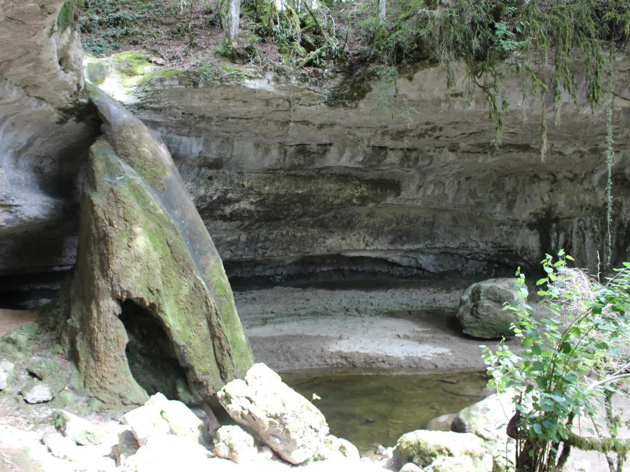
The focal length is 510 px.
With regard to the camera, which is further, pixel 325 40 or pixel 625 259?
pixel 625 259

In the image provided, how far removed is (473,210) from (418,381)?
5477 millimetres

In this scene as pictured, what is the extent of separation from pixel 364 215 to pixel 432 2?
509cm

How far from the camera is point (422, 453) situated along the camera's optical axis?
4773 mm

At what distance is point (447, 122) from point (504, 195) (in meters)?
3.51

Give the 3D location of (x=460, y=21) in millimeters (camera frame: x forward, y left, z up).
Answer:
(7642, -2168, 3218)

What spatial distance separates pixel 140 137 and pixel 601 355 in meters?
5.30

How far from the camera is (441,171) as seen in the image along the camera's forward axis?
11.4 meters

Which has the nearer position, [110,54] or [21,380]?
[21,380]

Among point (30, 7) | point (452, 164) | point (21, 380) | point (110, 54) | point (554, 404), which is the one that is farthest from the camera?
point (452, 164)

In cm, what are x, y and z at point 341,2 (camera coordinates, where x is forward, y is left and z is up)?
(981, -51, 451)

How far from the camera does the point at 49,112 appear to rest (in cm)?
597

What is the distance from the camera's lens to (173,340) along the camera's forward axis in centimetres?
539

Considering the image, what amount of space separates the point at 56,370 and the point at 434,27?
6.78 m

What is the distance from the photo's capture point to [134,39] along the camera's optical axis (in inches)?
311

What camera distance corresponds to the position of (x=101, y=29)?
313 inches

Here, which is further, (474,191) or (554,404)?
(474,191)

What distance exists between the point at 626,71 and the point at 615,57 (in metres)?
0.48

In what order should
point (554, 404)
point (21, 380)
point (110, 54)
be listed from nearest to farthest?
point (554, 404), point (21, 380), point (110, 54)

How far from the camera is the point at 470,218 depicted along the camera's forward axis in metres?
12.6

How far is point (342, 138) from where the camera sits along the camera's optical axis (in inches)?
385

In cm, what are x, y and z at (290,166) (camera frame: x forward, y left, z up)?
(1009, 48, 138)

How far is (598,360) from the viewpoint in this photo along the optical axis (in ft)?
12.8
